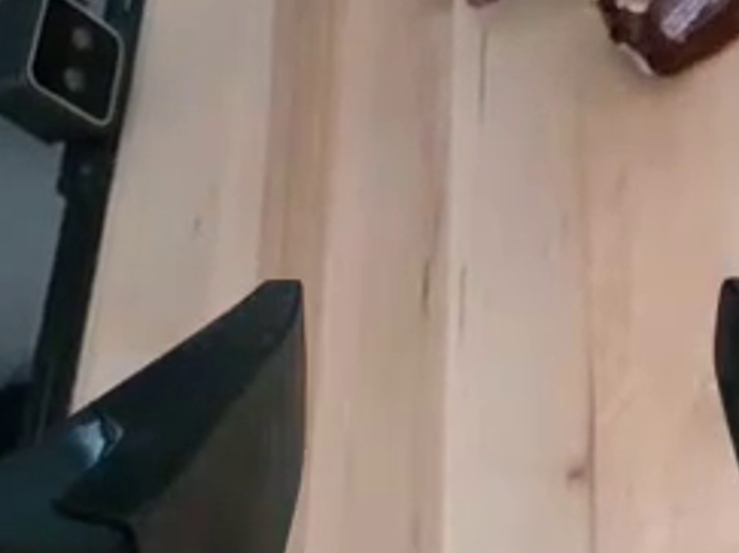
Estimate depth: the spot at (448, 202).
Approx. 0.330 m
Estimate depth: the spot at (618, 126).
Approx. 0.313 m
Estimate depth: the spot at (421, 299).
Approx. 0.323 m
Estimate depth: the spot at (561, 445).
Approx. 0.289 m
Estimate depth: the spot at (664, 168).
Approx. 0.302 m
